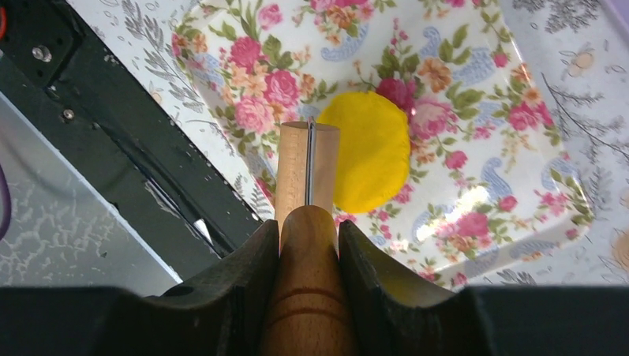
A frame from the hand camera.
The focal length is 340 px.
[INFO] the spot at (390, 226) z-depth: 293 mm
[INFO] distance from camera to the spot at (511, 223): 271 mm
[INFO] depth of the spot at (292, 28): 260 mm
